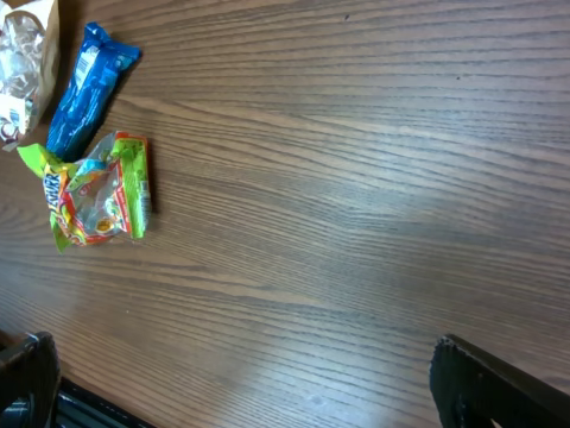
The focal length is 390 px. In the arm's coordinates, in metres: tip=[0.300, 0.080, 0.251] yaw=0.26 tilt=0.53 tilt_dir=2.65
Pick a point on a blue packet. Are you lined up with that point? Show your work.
Blue packet: pixel (107, 57)
Going straight down, the gripper lands at: (364, 231)
Offset right in the image ≈ -0.256 m
Offset up in the image ≈ 0.171 m
Image right, in the arm's axes = (cos(yaw), sin(yaw)) = (cos(0.26), sin(0.26)) = (0.966, 0.257)
Image up, in the arm's axes = (-sin(yaw), cos(yaw)) = (-0.257, 0.966)
Move = offset right × image right + offset up × image up = -0.256 × (0.966, 0.257) + 0.171 × (-0.257, 0.966) = (-0.291, 0.099) m
Goal = tip + move = (0.300, 0.080) + (-0.291, 0.099) = (0.009, 0.179) m
Length of the move = √((-0.291)² + 0.099²) = 0.307 m
Lined up (within 0.02 m)? 0.307 ≥ 0.02, so no
